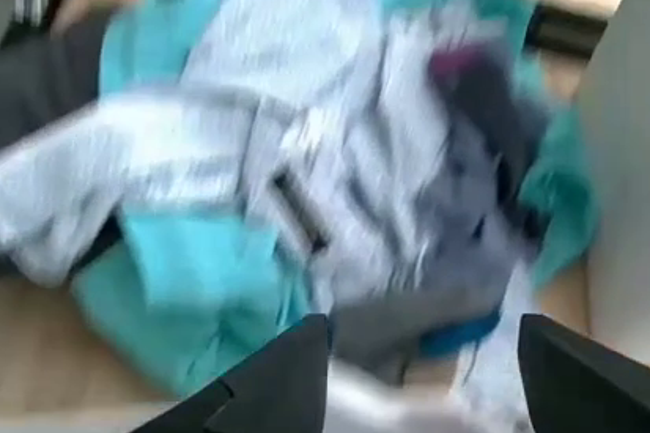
To push the dark garment at (x=36, y=84) off the farther of the photo's left and right edges, which side of it do I poke, left or right?

left

Which half, bottom or top, does the dark garment at (x=36, y=84) occupy after the frame is given a three-quarter turn anticlockwise?

top

If a hand at the photo's centre reaches for the teal garment at (x=191, y=295), does it go left or right?

left

